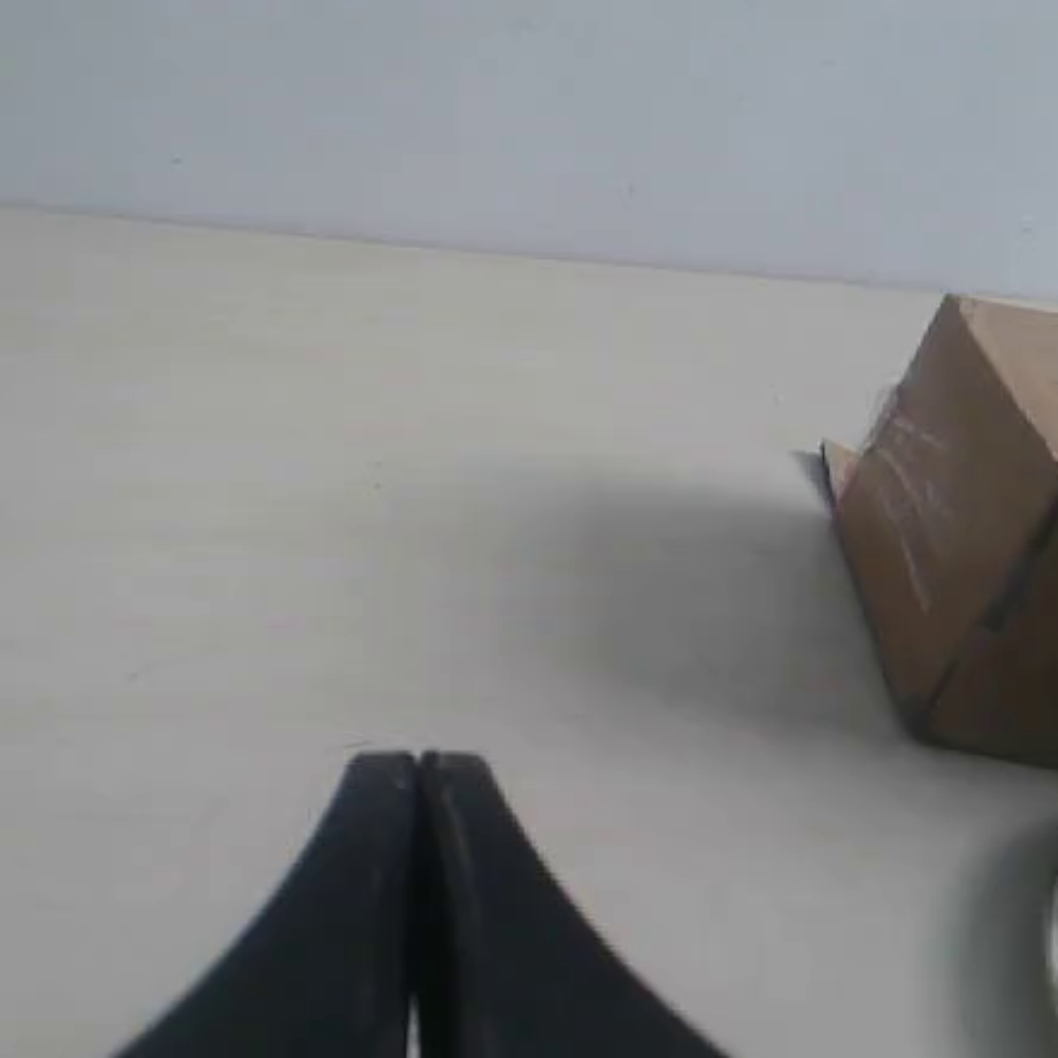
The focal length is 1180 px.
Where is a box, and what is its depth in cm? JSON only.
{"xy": [1020, 563], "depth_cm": 35.7}
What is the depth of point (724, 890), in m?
0.34
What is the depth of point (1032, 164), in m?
0.70
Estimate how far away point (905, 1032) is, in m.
0.31
